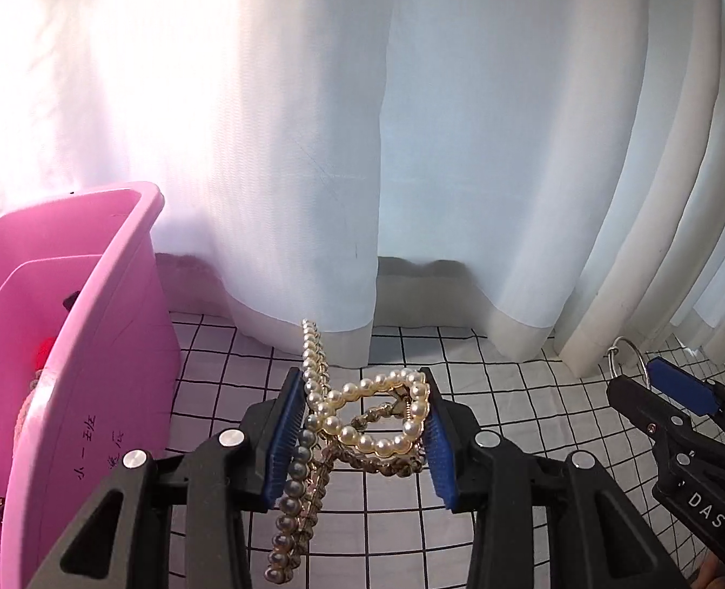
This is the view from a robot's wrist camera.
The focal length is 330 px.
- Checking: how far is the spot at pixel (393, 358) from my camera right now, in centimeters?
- 35.7 centimeters
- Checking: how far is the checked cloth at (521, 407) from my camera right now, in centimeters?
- 32.2 centimeters
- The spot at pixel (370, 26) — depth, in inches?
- 5.2 inches
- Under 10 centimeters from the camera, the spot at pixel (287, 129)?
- nope
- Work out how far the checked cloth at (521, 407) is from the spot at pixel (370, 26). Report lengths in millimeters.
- 368 millimeters
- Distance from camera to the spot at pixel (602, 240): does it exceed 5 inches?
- yep
